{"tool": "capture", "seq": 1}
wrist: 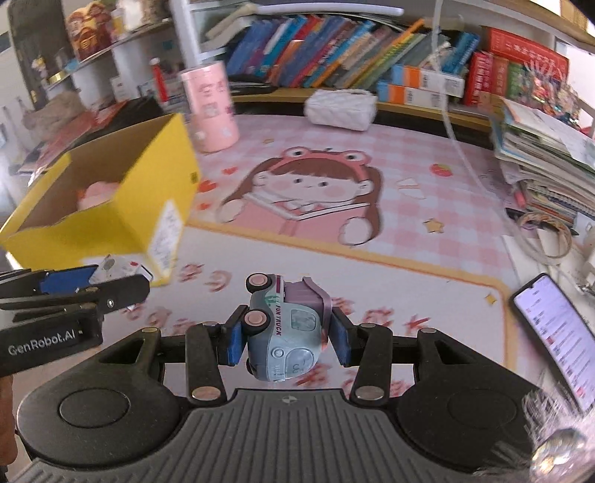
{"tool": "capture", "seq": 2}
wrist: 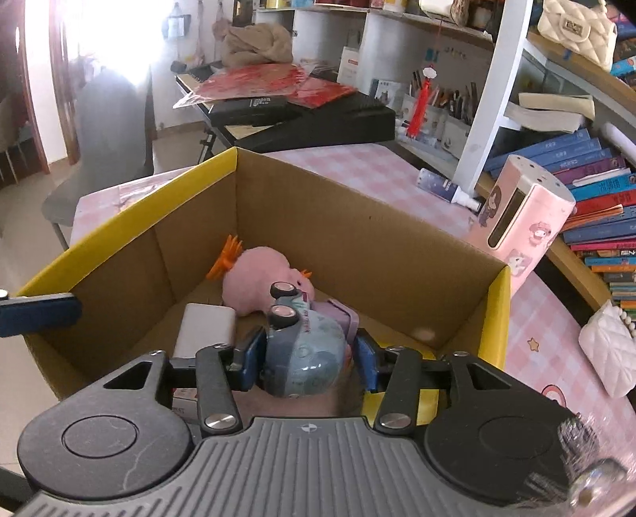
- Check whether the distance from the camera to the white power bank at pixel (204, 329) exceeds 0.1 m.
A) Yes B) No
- A
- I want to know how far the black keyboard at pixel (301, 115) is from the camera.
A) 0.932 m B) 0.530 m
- B
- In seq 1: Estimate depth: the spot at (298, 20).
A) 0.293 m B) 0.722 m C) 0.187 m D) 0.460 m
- D
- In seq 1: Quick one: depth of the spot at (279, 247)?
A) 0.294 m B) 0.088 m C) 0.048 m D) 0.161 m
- A
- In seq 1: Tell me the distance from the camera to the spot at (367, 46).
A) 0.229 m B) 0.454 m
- B
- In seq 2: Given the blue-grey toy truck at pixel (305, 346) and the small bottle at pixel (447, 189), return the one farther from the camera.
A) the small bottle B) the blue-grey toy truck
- A
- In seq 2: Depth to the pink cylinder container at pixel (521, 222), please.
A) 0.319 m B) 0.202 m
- B
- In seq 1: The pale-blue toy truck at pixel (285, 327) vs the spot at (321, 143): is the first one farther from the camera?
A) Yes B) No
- B
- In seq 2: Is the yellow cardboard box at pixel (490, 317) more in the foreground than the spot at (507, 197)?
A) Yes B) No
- A
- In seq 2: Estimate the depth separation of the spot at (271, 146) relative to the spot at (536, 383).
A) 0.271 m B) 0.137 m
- A
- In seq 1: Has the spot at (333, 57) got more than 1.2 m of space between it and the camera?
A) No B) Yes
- A
